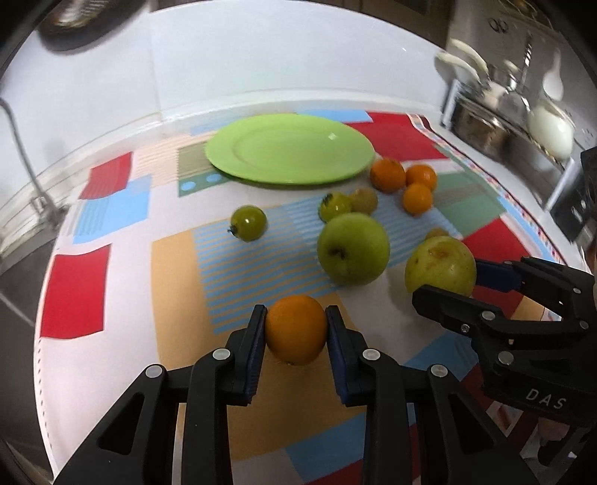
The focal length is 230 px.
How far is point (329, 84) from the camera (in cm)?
35.2
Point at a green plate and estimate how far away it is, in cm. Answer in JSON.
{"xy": [270, 149], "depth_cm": 27.7}
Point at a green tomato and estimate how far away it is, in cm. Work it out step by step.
Pixel: (247, 221)
Edges: (232, 215), (264, 231)
Size in the image = sqrt((264 - 232)^2 + (231 - 215)^2) = 36 px
True size: about 2.8 cm
Distance = focal length * true size / size in the image = 230 * 2.8 / 36 = 17.9 cm
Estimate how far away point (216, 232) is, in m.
0.187
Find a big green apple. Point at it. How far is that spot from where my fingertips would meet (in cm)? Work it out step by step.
Where the fingertips would meet: pixel (295, 313), depth: about 13.1 cm
Big green apple: pixel (353, 243), depth: about 13.0 cm
Forward = object depth - fingertip depth = 13.0 - 13.1 = -0.1 cm
Right of the fingertips: about 3.4 cm
Down from the fingertips: about -4.1 cm
Distance = sqrt(forward^2 + right^2 + down^2) = sqrt((-0.1)^2 + 3.4^2 + (-4.1)^2) = 5.3 cm
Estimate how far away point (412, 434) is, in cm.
8.8
